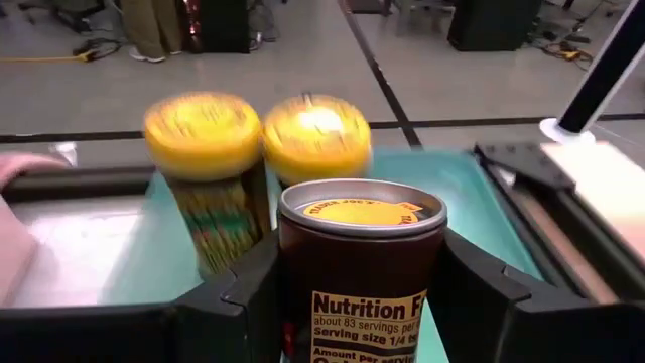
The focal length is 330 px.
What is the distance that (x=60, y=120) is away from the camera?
5.727ft

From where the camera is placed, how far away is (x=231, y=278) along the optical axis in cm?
6.9

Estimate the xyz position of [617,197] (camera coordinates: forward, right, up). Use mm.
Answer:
(286, 255, -13)

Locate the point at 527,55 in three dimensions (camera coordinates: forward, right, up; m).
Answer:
(2.837, 1.740, 1.109)

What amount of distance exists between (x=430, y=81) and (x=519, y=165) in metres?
2.305

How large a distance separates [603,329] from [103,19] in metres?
3.481

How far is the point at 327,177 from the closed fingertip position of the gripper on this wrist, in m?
0.034

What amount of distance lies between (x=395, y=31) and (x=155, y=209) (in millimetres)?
3298

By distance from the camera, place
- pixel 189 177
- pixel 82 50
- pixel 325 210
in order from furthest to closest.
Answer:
pixel 82 50, pixel 189 177, pixel 325 210

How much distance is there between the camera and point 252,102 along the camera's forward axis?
2005mm

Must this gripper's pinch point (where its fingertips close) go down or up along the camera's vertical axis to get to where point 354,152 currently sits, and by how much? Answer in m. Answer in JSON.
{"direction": "up", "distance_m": 0.031}

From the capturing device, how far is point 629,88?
2.510 metres

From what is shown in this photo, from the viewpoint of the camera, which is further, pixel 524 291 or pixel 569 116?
pixel 569 116

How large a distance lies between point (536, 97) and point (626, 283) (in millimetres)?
2537

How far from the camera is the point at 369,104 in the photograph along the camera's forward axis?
209.1 centimetres

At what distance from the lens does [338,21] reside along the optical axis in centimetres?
314.4

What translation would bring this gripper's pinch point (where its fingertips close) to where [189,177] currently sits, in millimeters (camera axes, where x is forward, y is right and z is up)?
(25, -67, 20)

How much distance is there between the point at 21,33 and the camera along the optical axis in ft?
8.050

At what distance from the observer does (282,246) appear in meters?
0.083

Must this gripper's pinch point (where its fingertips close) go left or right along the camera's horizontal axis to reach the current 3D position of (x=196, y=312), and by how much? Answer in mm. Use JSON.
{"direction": "left", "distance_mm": 28}

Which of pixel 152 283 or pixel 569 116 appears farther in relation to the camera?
pixel 569 116

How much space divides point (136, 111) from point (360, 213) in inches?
82.82

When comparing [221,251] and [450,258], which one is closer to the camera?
[450,258]

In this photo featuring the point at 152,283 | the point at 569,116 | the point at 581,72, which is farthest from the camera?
the point at 581,72

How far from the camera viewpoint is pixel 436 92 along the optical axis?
2.270 meters

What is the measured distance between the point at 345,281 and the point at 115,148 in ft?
6.098

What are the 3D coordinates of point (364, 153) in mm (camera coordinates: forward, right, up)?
(140, 15, 12)
